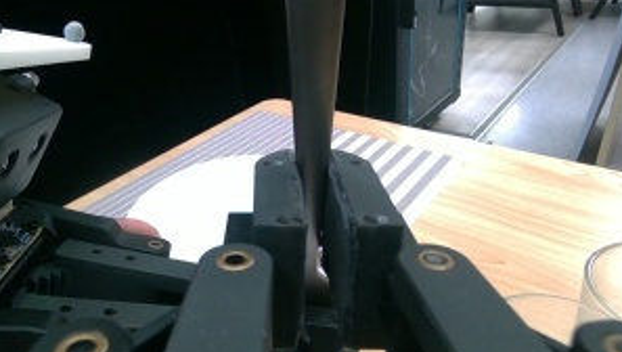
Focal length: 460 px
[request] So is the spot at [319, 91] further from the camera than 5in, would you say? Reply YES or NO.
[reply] NO.
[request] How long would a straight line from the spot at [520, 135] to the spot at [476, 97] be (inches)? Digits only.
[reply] 16.5
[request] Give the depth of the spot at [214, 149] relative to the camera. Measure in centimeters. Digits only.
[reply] 56.5
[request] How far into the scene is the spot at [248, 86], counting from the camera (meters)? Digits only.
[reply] 1.580
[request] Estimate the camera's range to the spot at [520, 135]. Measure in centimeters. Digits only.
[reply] 191.3
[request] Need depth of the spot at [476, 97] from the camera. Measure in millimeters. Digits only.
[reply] 2270
